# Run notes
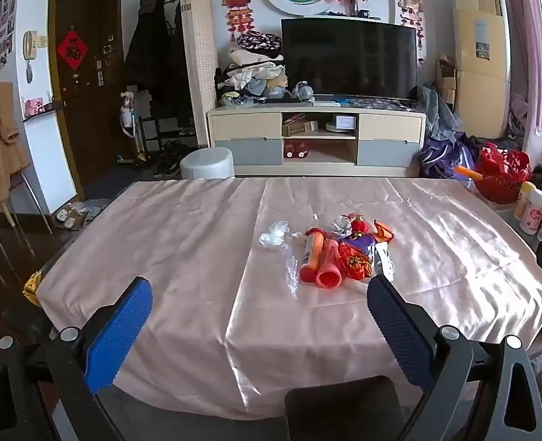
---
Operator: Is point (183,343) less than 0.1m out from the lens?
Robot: no
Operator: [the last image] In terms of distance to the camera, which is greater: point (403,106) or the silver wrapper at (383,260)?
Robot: point (403,106)
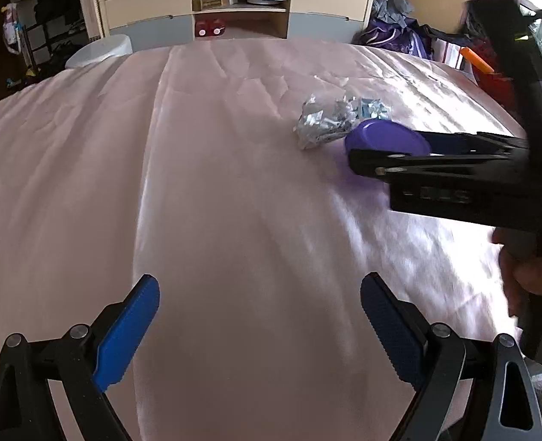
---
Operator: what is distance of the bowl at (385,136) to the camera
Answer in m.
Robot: around 0.175m
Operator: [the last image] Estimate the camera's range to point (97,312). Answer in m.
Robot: around 0.117m
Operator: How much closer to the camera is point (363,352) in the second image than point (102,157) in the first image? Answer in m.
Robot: 1.913m
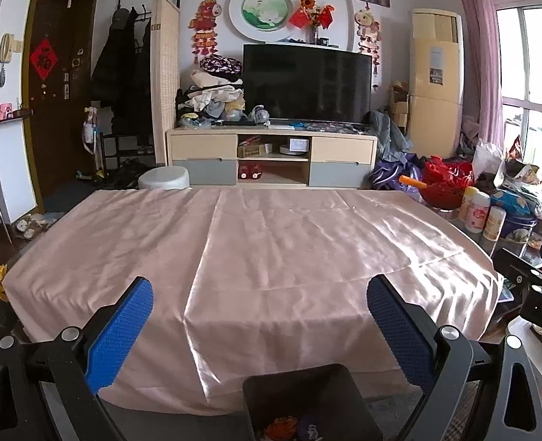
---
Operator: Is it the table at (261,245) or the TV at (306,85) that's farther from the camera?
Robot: the TV
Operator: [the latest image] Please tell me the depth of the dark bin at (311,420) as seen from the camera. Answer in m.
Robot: around 0.451m
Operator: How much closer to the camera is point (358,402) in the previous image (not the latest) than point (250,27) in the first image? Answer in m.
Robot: 1.588m
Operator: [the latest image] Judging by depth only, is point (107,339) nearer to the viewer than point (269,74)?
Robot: yes
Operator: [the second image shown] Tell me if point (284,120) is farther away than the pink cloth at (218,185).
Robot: yes
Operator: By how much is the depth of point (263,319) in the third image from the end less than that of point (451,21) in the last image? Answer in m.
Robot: 0.915m
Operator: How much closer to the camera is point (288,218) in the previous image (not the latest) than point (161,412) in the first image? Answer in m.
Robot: 0.307m
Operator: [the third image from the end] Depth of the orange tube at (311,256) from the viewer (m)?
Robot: around 0.397m
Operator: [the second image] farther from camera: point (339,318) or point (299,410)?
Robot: point (339,318)
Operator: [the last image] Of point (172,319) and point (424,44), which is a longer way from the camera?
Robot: point (424,44)
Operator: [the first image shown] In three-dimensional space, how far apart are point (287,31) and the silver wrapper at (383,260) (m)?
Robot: around 1.877m
